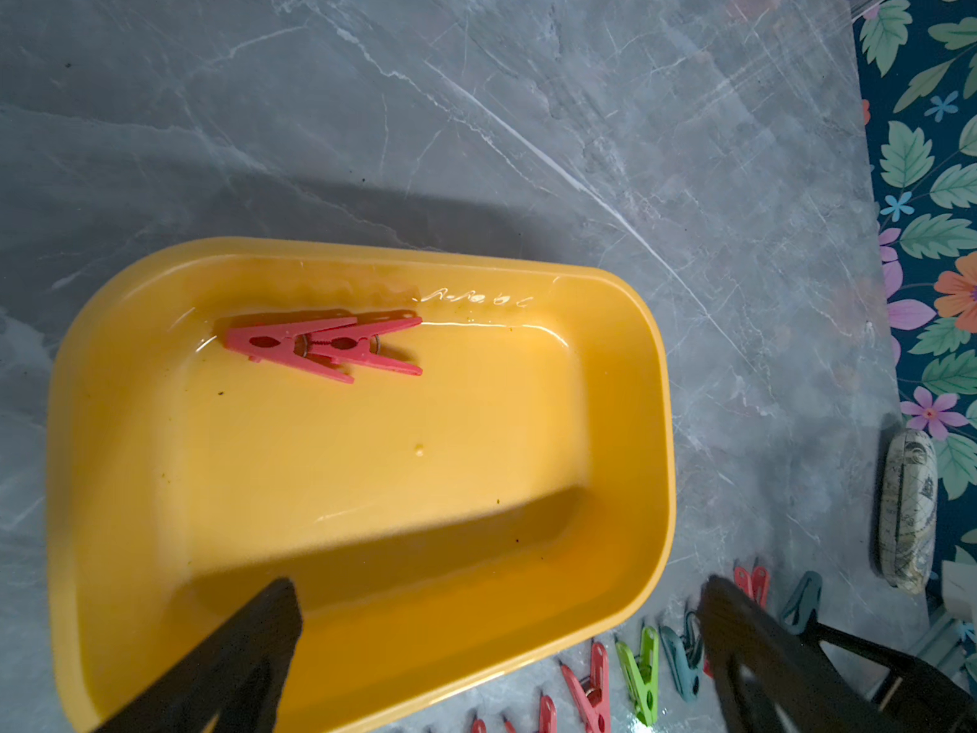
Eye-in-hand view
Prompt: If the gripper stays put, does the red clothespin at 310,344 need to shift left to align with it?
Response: no

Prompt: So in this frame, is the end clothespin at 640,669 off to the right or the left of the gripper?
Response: right

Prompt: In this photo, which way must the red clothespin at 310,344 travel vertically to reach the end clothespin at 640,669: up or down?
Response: down

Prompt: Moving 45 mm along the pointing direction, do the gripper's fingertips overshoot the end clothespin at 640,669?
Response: no

